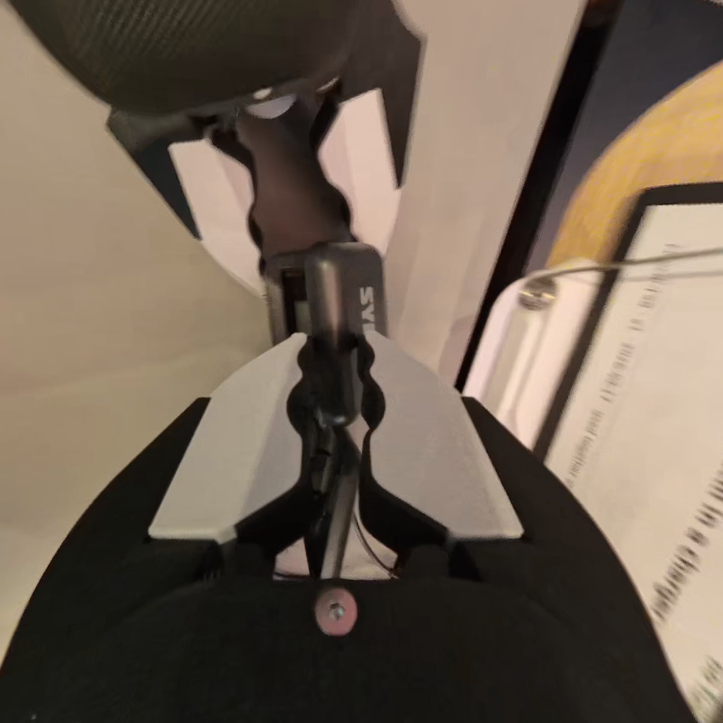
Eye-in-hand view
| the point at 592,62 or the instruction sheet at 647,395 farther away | The point at 592,62. |
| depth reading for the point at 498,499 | 2.8 inches. |
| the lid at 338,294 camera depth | 5.4 inches. |
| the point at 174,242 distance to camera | 7.7 inches. |
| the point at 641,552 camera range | 4.3 inches. |
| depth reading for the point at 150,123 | 4.6 inches. |
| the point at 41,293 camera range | 7.5 inches. |
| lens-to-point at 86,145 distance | 7.0 inches. |
